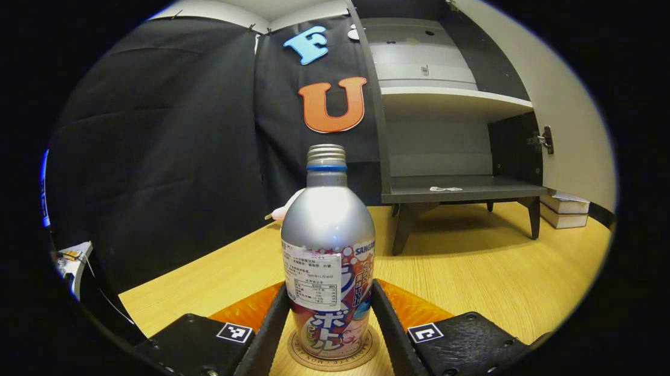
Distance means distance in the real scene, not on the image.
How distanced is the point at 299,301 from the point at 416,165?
0.50 meters

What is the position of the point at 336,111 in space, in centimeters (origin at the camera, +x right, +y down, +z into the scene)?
(0.6, -34.8, 72.2)

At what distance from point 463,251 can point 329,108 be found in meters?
0.72

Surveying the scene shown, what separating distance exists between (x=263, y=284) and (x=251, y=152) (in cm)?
68.9

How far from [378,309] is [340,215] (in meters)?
0.07

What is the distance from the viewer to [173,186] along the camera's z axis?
538mm

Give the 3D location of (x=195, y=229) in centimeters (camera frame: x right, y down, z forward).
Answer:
(-54.6, 17.6, 59.6)

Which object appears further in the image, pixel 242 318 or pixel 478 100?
pixel 478 100

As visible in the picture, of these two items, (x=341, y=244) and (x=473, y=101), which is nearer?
(x=341, y=244)

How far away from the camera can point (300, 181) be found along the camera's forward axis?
0.83m

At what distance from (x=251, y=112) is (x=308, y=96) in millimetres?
275

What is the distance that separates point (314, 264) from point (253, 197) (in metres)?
0.79

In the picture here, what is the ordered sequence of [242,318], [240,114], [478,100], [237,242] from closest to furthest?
[242,318]
[478,100]
[237,242]
[240,114]

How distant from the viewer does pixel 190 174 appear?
23.22 inches

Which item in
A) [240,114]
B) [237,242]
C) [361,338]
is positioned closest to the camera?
[361,338]

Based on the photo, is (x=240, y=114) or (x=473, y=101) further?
(x=240, y=114)

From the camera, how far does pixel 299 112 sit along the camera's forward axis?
777mm

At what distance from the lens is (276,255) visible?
14.61 inches

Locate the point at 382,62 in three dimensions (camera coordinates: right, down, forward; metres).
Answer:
(0.154, -0.473, 0.495)

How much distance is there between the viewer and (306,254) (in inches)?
3.64

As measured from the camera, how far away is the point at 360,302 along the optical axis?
0.321 ft

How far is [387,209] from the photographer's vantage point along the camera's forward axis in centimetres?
63.9

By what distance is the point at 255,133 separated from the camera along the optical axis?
0.82 m
